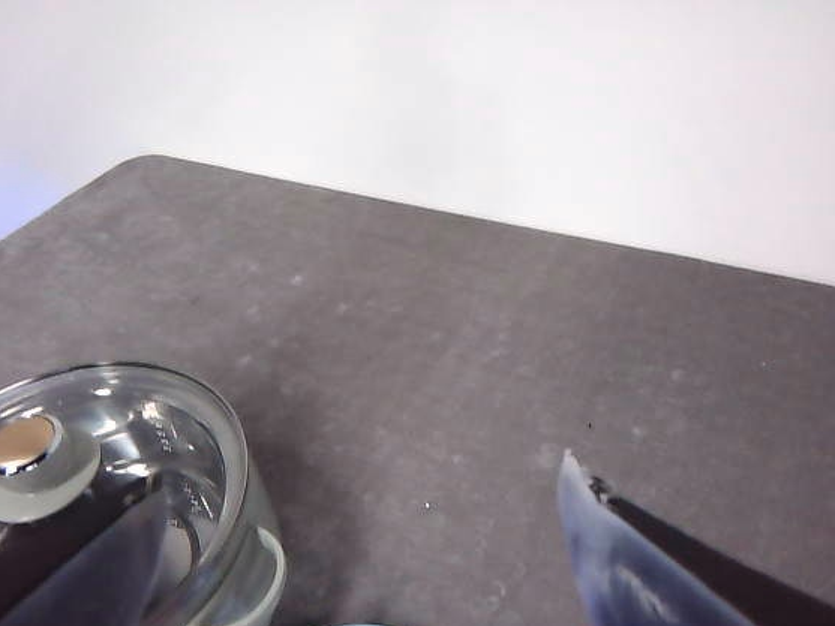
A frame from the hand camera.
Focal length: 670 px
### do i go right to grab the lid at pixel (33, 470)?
no

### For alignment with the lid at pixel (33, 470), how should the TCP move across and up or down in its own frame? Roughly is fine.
left: 18 centimeters, then down: 12 centimeters

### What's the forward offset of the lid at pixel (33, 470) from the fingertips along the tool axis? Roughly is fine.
~20 centimeters

